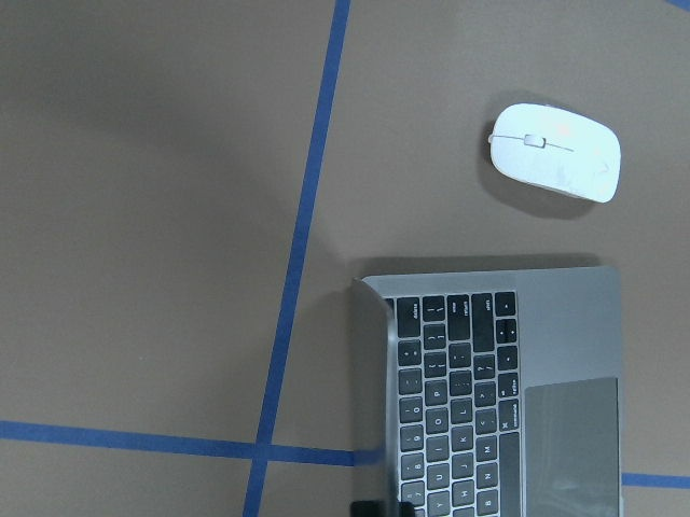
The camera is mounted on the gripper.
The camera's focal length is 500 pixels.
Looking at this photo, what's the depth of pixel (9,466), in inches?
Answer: 10.9 inches from the camera.
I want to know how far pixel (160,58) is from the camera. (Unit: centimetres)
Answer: It's about 30.4 centimetres away.
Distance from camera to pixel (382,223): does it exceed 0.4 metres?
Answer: No
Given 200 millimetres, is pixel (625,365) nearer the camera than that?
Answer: No
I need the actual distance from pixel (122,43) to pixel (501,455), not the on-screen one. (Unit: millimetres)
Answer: Roughly 352 millimetres in a straight line.
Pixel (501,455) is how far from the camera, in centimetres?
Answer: Its depth is about 33.0 centimetres.
